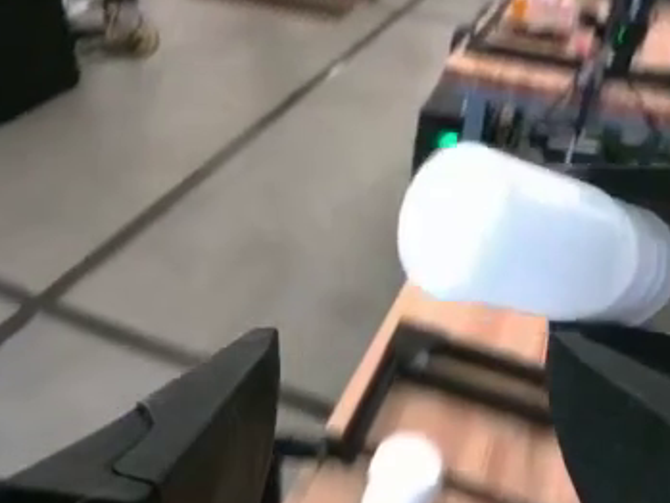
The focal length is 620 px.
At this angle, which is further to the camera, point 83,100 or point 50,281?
point 83,100

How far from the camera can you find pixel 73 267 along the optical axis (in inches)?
84.99

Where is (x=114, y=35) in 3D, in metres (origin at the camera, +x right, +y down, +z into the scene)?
(-1.279, -1.256, 3.677)

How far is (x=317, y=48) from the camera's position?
3.877 meters

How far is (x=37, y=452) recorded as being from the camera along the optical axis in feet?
5.175

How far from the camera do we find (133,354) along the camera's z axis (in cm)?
184.1

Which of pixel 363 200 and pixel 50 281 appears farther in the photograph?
pixel 363 200

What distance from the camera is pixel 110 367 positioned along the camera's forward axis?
5.904ft

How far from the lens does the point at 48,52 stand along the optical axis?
3.060 metres

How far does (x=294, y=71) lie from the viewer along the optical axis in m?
3.585

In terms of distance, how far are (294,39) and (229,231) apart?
2135mm

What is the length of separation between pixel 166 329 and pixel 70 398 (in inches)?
13.10

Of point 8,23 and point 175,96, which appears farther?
point 175,96

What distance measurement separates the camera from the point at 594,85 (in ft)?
4.769

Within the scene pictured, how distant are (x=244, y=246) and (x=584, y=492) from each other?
7.255 ft

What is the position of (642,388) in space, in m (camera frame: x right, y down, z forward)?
(0.040, 0.018, 0.079)

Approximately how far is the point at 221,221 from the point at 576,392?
7.720 feet
